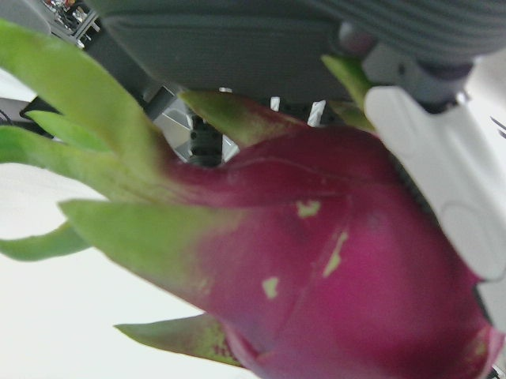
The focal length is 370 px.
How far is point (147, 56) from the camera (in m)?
0.088
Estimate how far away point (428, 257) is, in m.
0.085
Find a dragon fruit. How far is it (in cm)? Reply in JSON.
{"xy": [320, 274], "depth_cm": 8.7}
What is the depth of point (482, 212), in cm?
6.7
